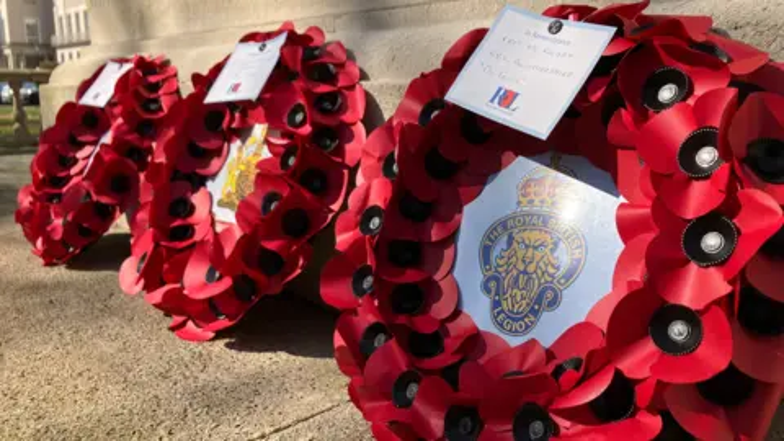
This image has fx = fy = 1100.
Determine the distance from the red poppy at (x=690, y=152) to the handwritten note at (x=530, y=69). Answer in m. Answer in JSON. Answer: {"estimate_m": 0.195}
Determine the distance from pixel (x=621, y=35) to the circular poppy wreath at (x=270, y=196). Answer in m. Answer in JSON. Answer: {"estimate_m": 0.491}
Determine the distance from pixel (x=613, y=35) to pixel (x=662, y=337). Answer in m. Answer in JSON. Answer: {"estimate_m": 0.277}
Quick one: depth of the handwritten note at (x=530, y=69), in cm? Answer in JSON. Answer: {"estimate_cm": 102.5}
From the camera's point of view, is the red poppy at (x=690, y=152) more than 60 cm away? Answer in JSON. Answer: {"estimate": true}
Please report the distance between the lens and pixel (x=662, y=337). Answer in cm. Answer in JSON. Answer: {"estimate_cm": 87.1}
